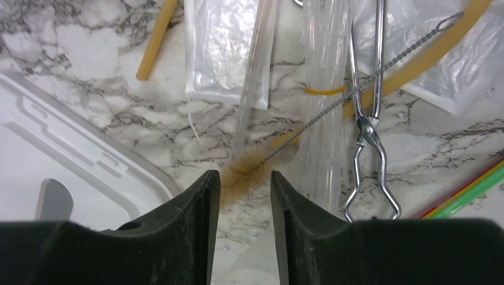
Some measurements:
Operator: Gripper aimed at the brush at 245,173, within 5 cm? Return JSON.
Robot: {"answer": true}
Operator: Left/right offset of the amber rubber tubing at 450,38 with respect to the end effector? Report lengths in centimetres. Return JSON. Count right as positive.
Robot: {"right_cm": 10.3}
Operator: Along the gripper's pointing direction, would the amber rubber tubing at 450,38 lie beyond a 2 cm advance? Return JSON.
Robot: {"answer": true}
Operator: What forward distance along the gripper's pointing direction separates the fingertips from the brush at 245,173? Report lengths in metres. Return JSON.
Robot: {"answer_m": 0.025}
